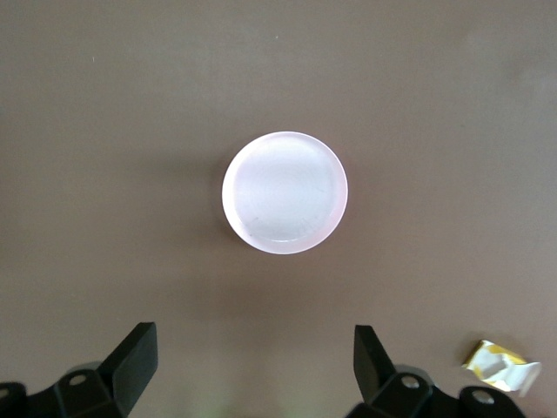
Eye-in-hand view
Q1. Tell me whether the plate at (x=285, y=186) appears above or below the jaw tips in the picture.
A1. above

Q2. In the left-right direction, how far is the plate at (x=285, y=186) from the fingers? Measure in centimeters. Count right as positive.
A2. 2.1

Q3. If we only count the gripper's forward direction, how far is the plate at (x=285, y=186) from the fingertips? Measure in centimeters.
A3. 35.1

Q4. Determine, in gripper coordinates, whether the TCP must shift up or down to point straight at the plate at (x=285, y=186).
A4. up

